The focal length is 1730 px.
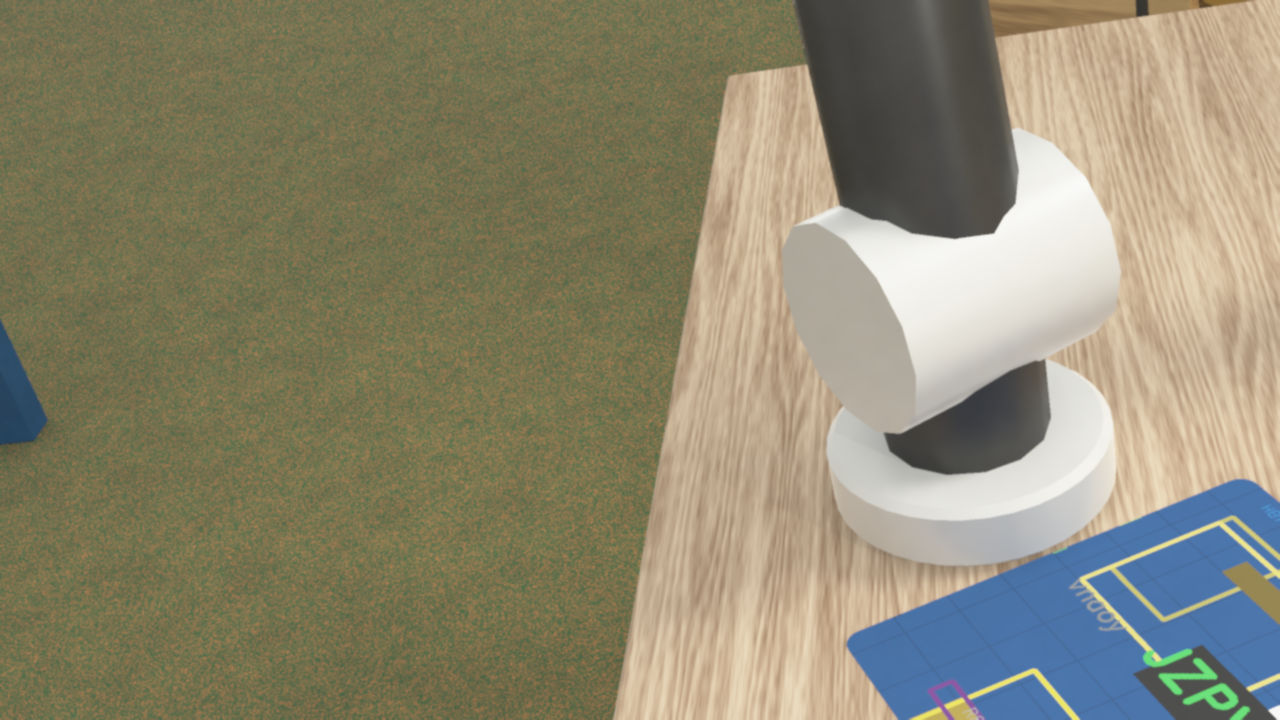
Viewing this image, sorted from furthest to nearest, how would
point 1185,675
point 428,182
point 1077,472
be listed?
point 428,182 → point 1077,472 → point 1185,675

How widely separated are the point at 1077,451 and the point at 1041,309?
8.4 cm

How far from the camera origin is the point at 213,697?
1.834m

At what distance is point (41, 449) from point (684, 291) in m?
0.894

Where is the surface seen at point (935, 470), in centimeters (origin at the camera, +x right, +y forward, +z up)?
(13.9, 81.5, -5.2)

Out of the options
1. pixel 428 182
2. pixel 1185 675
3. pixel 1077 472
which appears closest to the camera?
pixel 1185 675

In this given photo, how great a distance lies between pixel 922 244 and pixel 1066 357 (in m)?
0.222

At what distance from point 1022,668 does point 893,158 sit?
0.741ft

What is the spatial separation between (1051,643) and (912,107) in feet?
0.788

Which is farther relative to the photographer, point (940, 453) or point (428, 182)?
point (428, 182)

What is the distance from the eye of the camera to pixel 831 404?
0.941 metres

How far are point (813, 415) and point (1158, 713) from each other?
28.0 cm

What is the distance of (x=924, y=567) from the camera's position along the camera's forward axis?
0.815 meters

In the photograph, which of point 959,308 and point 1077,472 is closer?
point 959,308

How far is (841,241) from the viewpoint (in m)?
0.749

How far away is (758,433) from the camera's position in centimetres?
93.3

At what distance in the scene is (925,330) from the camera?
73.7 cm

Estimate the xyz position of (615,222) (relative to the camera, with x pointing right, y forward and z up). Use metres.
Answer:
(-0.036, 2.552, 0.202)

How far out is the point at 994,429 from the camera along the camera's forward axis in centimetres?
79.7

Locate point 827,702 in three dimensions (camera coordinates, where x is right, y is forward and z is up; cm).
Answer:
(8.2, 75.4, -14.9)

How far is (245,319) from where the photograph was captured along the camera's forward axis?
2.536 metres

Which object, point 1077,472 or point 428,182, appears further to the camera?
point 428,182

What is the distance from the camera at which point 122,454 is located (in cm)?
228.8
